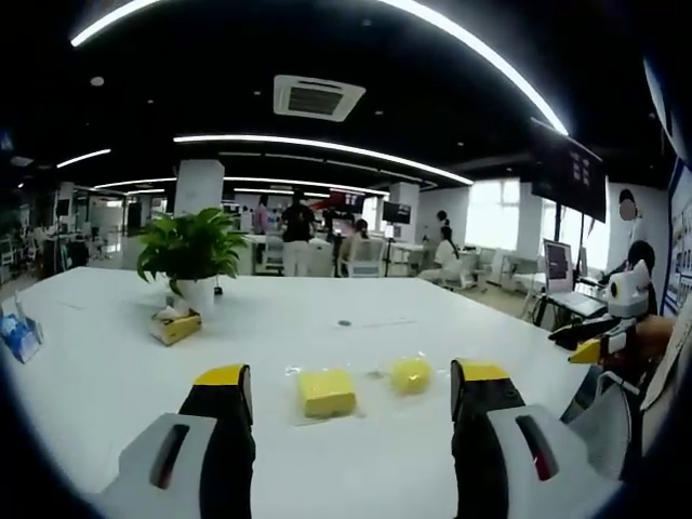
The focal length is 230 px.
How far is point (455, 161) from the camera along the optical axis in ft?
14.115

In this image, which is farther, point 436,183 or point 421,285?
point 436,183

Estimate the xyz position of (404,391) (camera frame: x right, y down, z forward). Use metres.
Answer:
(0.104, 0.252, 0.377)

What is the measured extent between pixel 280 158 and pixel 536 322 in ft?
19.947

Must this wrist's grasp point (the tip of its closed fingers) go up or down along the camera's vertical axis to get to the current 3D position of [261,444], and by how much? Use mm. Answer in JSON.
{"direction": "down", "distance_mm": 206}

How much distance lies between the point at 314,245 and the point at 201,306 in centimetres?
278.5

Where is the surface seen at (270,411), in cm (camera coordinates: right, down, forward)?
(-12.8, 24.5, 29.5)

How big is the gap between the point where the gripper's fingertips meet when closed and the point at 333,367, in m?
0.374

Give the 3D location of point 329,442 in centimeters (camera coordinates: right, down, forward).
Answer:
(-3.0, 26.1, 24.8)

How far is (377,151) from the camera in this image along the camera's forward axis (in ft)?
14.186

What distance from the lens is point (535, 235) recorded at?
3.752 metres

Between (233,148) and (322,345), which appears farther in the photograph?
(233,148)

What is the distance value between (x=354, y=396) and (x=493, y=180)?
6160mm

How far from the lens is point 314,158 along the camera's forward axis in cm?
529.5

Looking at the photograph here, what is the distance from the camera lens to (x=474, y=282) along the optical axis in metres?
4.248

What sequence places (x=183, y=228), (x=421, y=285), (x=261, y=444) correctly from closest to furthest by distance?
(x=261, y=444)
(x=183, y=228)
(x=421, y=285)

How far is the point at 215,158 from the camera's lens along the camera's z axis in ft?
15.356

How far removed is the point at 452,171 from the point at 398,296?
5044mm

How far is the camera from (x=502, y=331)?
0.637 m

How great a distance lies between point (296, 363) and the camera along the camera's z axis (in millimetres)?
447

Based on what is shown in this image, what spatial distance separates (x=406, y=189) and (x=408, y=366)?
6.071 meters

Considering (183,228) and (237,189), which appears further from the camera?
(237,189)

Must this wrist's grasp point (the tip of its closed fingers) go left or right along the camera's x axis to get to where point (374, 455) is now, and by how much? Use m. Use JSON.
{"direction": "right", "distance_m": 0.036}

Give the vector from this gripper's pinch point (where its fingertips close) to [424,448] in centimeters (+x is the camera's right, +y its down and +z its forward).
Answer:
(11.0, 22.4, 11.1)

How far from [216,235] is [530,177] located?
581.4 cm

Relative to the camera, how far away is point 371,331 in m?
0.643

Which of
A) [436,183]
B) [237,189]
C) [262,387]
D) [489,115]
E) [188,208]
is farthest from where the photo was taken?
[436,183]
